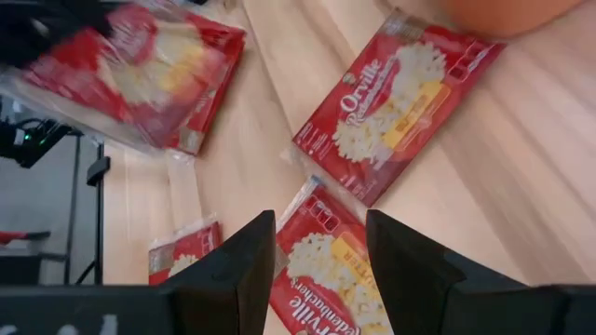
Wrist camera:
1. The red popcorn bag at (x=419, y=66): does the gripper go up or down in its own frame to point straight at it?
Up
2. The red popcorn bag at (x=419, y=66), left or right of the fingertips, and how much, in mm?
Right 90 mm
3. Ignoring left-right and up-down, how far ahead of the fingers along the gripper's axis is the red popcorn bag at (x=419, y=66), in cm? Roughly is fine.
16 cm
